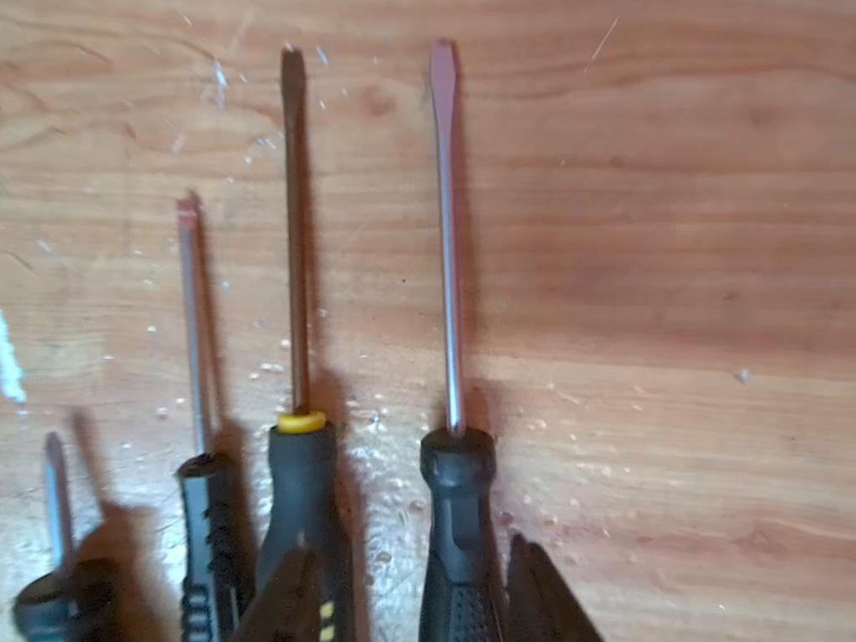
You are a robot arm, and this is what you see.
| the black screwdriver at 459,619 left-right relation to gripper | Right. |
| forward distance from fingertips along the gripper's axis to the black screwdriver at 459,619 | 1 in. |
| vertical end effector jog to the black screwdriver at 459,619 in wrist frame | Down by 2 in. |
